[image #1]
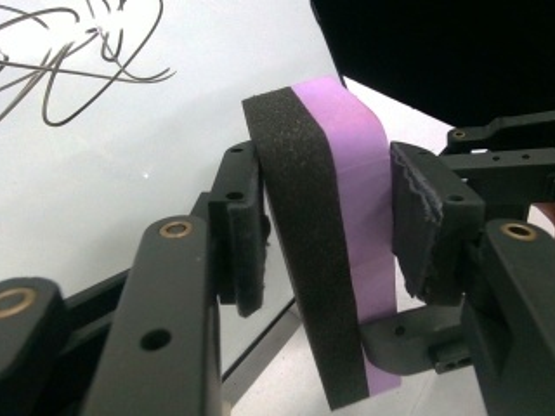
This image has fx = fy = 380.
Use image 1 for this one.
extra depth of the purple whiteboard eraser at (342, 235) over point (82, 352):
3.3 cm
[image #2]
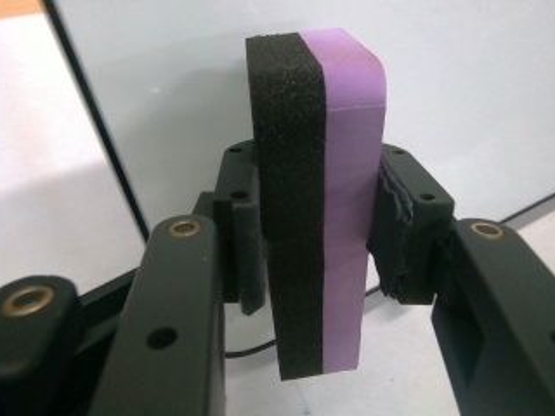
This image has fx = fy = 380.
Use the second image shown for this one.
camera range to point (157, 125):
12.6 cm
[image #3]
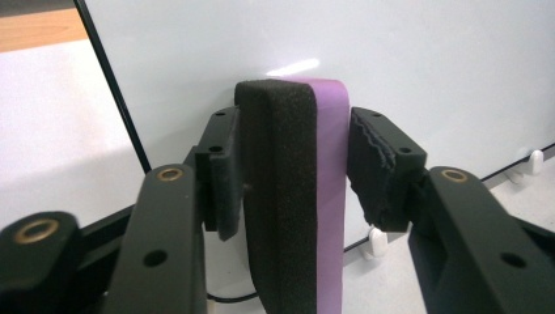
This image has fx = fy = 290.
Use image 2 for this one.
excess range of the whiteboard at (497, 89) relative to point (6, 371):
13.6 cm
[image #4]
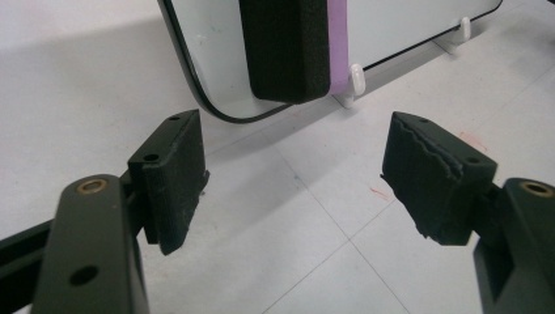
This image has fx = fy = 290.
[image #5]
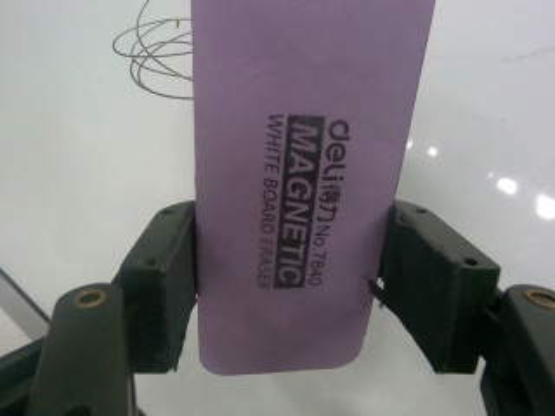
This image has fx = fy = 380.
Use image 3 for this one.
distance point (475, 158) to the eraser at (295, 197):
18.2 cm
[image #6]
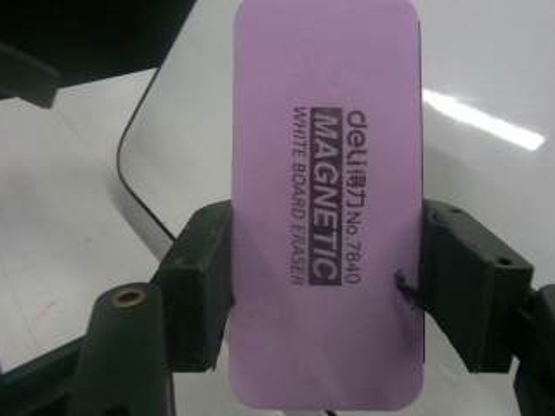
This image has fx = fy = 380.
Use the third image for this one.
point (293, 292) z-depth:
10.6 cm
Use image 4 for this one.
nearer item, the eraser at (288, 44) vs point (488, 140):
the eraser at (288, 44)
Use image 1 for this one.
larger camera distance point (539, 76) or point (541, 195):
point (539, 76)
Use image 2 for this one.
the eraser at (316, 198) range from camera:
9.9 cm
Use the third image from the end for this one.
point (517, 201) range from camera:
6.6 cm
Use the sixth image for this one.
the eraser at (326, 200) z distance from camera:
8.7 cm
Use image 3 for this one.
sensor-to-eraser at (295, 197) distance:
9.8 cm
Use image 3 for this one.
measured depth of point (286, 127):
9.3 cm
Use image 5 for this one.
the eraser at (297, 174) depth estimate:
8.6 cm
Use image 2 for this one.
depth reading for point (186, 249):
7.2 cm
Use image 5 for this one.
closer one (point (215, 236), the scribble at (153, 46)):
point (215, 236)
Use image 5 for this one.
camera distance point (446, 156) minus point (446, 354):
8.8 cm
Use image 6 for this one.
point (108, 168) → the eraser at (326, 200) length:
28.8 cm
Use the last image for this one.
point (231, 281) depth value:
9.1 cm
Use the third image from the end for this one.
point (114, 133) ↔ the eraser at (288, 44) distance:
12.0 cm
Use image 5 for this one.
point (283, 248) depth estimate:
9.2 cm
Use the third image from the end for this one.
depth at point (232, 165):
17.8 cm
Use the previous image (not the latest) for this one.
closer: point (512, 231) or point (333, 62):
point (333, 62)
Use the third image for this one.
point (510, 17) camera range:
18.6 cm
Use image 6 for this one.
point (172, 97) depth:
25.9 cm
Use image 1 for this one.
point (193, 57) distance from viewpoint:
18.9 cm
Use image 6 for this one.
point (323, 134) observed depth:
8.7 cm
